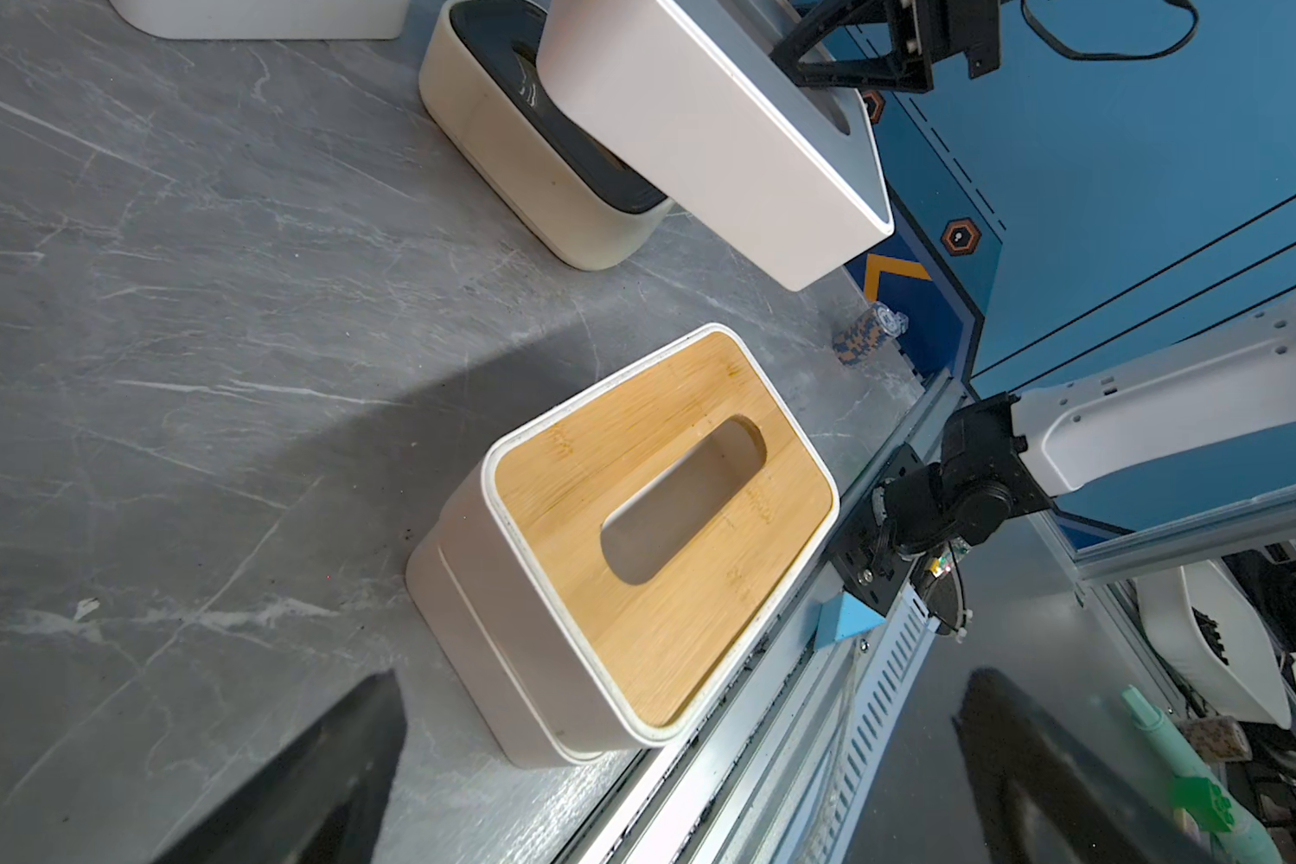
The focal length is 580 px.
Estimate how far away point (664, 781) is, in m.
0.326
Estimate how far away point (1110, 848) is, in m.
0.068
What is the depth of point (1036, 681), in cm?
57.7
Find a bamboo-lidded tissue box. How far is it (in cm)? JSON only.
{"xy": [604, 569], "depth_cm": 22.5}
